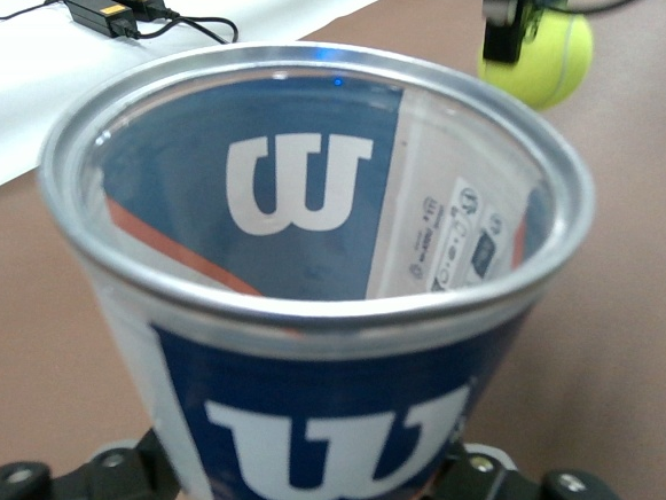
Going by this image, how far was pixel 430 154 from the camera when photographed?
0.132m

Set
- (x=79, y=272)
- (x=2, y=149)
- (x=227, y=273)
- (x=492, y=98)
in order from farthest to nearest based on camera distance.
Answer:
(x=2, y=149) > (x=79, y=272) > (x=227, y=273) > (x=492, y=98)

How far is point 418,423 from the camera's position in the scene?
82 millimetres

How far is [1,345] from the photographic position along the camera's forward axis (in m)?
0.283

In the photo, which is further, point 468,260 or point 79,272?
point 79,272

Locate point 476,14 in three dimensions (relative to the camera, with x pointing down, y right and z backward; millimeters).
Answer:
(-369, 224, -697)

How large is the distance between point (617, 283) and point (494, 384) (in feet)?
0.443

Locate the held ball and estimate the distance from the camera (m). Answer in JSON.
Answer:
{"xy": [542, 56], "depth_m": 0.260}

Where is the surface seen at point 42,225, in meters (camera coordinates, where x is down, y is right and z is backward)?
(-0.020, -0.235, -0.361)

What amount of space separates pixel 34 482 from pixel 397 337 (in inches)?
3.64

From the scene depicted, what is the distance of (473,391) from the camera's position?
0.086 m

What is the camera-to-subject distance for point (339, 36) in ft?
2.072

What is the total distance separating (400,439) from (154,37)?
0.685 m

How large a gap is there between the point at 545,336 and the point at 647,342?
6.7cm

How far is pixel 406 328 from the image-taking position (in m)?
0.065

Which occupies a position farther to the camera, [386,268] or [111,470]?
[386,268]

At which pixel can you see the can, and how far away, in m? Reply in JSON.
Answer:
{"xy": [312, 267], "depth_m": 0.161}

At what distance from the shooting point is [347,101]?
134mm

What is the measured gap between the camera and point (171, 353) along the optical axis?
2.83 inches
